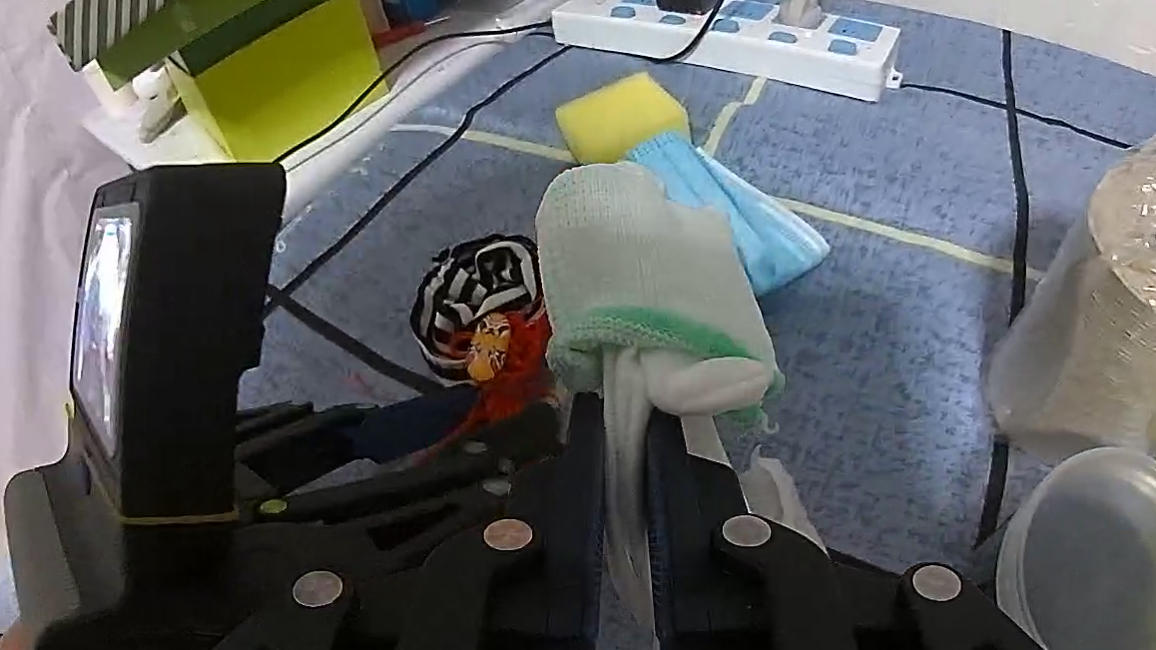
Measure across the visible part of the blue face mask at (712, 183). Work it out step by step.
Physical size ≈ 8.4 cm
Edge pixels: (664, 132), (798, 275)
Size in the image = √((798 − 664)² + (275 − 132)²) = 196 px
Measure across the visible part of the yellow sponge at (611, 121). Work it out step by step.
Physical size ≈ 6.2 cm
Edge pixels: (563, 136), (678, 102)
Size in the image = √((678 − 563)² + (136 − 102)²) = 120 px
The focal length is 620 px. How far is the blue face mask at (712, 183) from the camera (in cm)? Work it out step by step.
Depth = focal length × physical size / size in the image = 620 × 8.4 / 196 = 26.6 cm
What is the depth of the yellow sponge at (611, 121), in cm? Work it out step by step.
Depth = focal length × physical size / size in the image = 620 × 6.2 / 120 = 32.0 cm
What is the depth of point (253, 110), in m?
0.39
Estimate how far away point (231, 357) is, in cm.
9.1
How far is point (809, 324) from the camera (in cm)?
24.3
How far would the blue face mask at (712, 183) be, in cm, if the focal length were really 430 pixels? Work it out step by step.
Depth = focal length × physical size / size in the image = 430 × 8.4 / 196 = 18.4 cm
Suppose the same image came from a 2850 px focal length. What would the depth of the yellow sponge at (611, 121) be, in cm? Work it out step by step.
Depth = focal length × physical size / size in the image = 2850 × 6.2 / 120 = 147.2 cm
